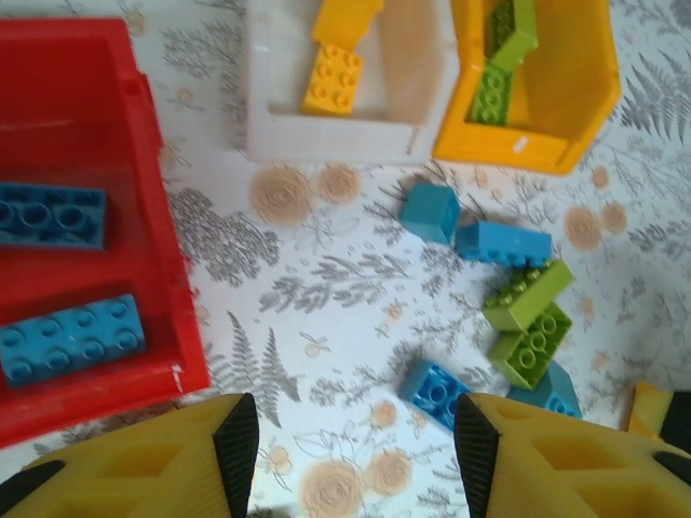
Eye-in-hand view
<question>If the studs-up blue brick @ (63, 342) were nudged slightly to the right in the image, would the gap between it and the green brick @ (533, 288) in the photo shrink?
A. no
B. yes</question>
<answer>B</answer>
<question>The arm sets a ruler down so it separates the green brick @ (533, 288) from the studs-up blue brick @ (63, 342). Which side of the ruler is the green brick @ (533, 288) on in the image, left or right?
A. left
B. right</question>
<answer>B</answer>
